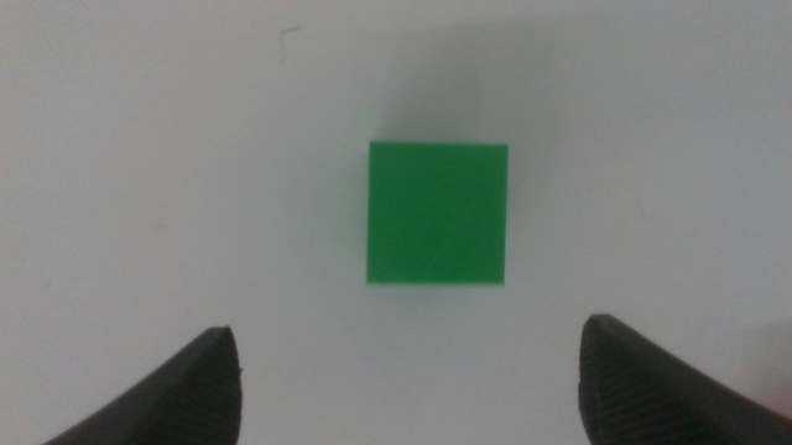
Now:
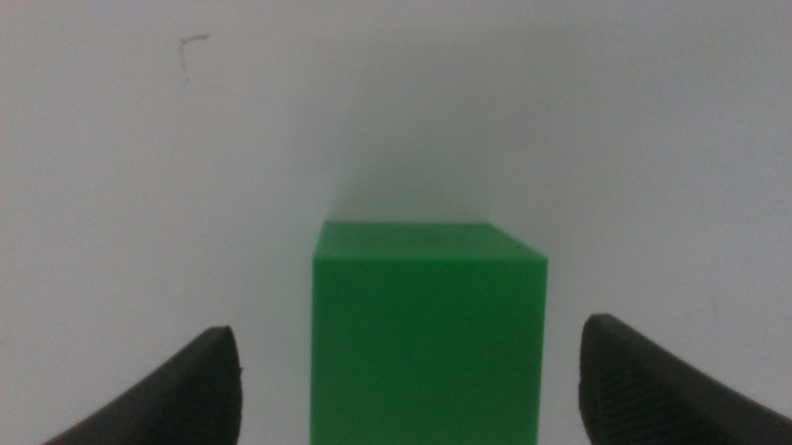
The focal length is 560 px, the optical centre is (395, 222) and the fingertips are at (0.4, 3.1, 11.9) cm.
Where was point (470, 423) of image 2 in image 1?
[457, 259]
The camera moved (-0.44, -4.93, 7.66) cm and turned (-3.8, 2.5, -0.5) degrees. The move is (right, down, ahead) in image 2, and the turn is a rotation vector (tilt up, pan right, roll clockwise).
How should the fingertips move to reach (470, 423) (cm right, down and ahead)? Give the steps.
In image 1: (457, 259)
Lens distortion: small
With the camera's turn undone = (457, 259) rotated by (3.8, -2.5, 0.5) degrees = (432, 222)
Parallax in y = 222 - 423 = -201 px
Pixels from centre = 222 - 222 = 0 px
Depth = (focal length * move down - pixels from centre * move ahead) / parallax = (560 * (-4.93) - 0 * 7.66) / (-201) = (-2760.8 - 0) / (-201) = -2760.8 / (-201) = 13.7 cm
Right of the camera = (x - centre x) * depth / focal length = (470 - 395) * 13.7 / 560 = 1.8 cm
Down from the camera = (y - centre y) * depth / focal length = (423 - 222) * 13.7 / 560 = 4.9 cm
Offset = (right, down, depth) - fingertips = (1.8, 4.9, 13.7) - (0.4, 3.1, 11.9) = (1.4, 1.8, 1.8) cm
Is that point where the fingertips would close? no
